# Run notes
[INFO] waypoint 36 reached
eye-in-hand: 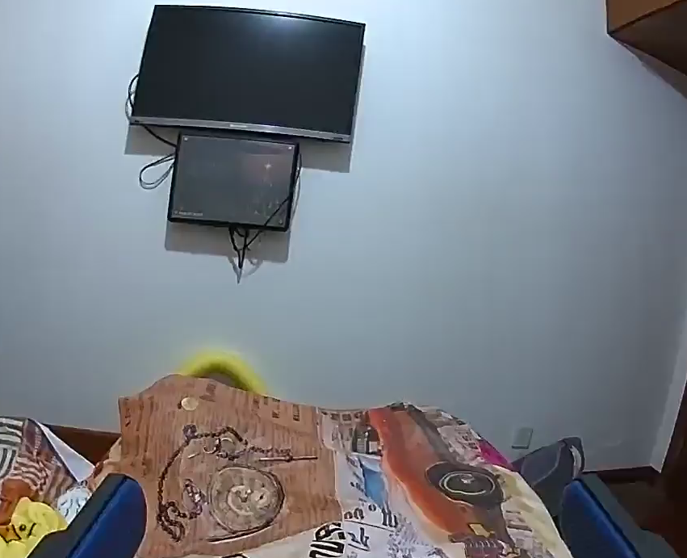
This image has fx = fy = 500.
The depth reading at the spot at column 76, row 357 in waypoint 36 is 1.57 meters.
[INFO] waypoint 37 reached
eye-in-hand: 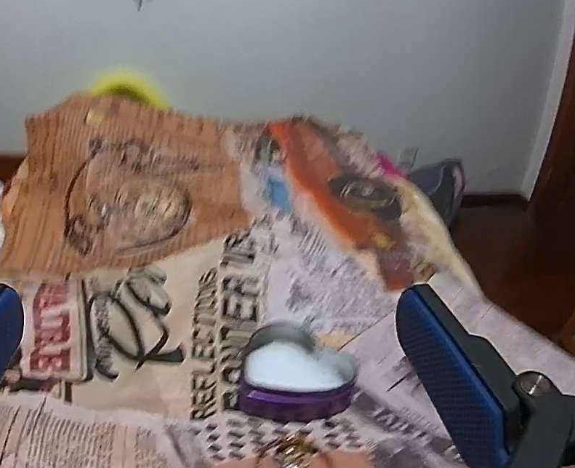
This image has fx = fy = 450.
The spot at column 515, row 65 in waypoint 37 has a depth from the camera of 1.87 meters.
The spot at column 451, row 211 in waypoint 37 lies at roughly 1.75 meters from the camera.
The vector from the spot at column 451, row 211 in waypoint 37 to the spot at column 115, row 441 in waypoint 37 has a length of 1.67 meters.
